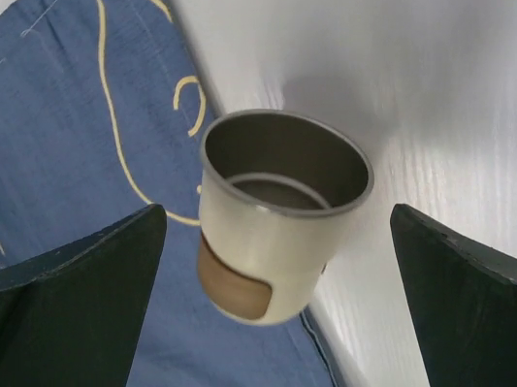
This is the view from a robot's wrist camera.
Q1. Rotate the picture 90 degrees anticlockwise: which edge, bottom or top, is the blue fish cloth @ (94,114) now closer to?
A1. bottom

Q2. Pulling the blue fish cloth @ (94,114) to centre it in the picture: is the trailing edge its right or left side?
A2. left

